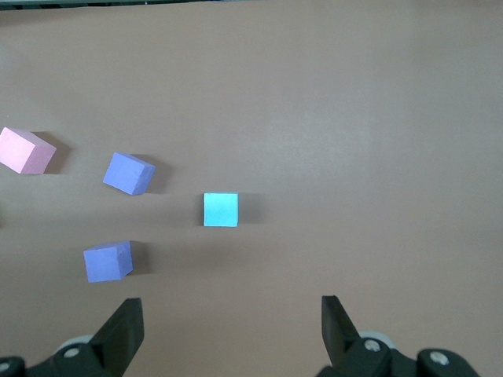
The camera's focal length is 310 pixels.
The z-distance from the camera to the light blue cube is 538 millimetres.
